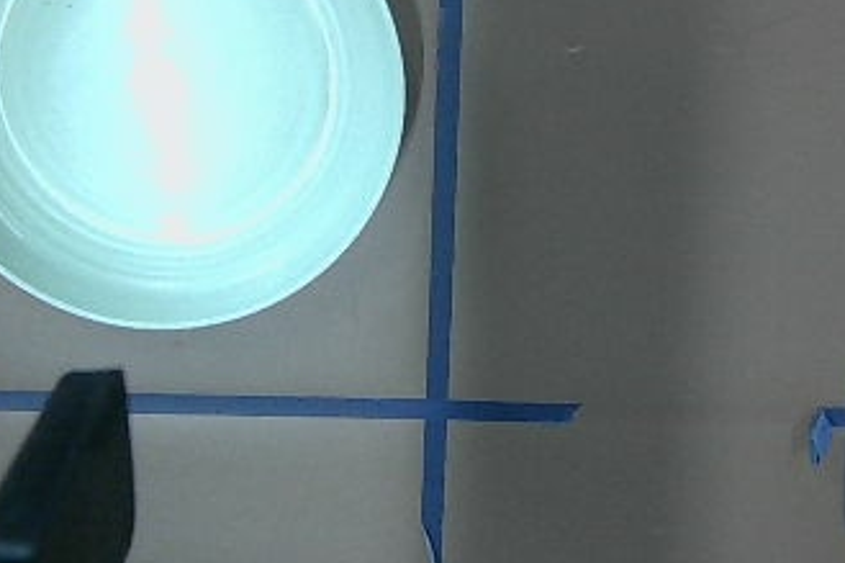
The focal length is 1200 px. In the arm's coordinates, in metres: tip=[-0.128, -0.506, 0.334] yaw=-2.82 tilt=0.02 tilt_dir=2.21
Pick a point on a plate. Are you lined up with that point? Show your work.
Plate: at (155, 60)
Spot straight below the gripper: (442, 15)
Gap right in the image ~ -0.116 m
Gap up in the image ~ -0.015 m
Image right, in the arm's axes = (cos(yaw), sin(yaw)) = (cos(-2.82), sin(-2.82)) = (-0.949, -0.316)
Image up, in the arm's axes = (-sin(yaw), cos(yaw)) = (0.316, -0.949)
Move = gap right * image right + gap up * image up = -0.116 * (-0.949, -0.316) + (-0.015) * (0.316, -0.949) = (0.105, 0.051) m
Target = tip + move = (-0.128, -0.506) + (0.105, 0.051) = (-0.023, -0.455) m
Distance to move = sqrt(0.105**2 + 0.051**2) = 0.117 m
Lined up (within 0.02 m)? 0.117 >= 0.02, so no
